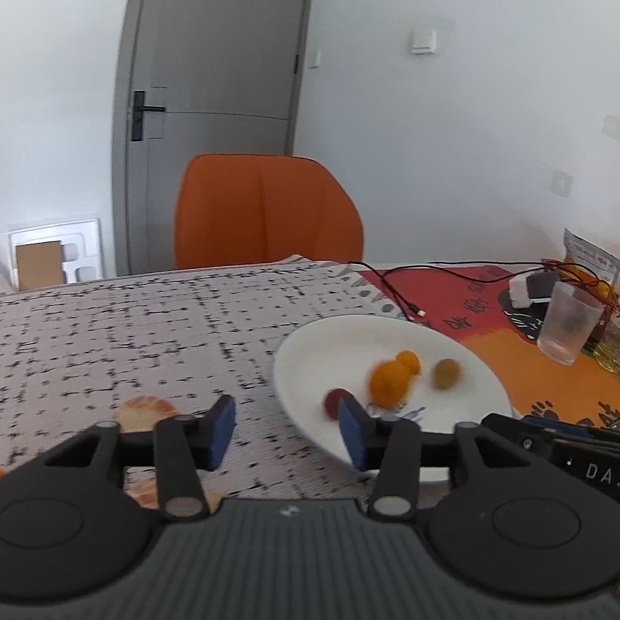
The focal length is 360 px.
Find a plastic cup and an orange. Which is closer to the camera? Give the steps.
Plastic cup: pixel (574, 311), depth ≈ 36.6 cm
Orange: pixel (388, 379), depth ≈ 28.1 cm
Depths: 28.1 < 36.6
Closer to the camera: orange
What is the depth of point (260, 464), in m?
0.233
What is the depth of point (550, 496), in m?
0.052
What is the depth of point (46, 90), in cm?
102.4
